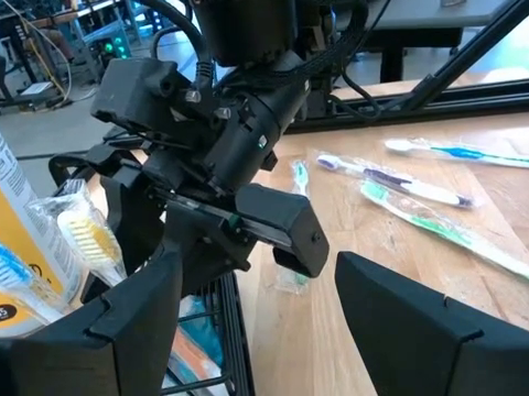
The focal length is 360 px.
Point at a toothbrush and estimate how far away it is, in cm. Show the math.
Position in the image: (403, 183)
Opposite edges: (317, 157), (473, 204)
Apparent size = √((473 - 317)² + (204 - 157)²) = 163 px
Real size ≈ 18.7 cm
Depth = focal length × real size / apparent size = 360 × 18.7 / 163 = 41.3 cm
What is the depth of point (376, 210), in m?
0.384
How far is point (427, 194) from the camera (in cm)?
38.1
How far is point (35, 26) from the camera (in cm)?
375.7
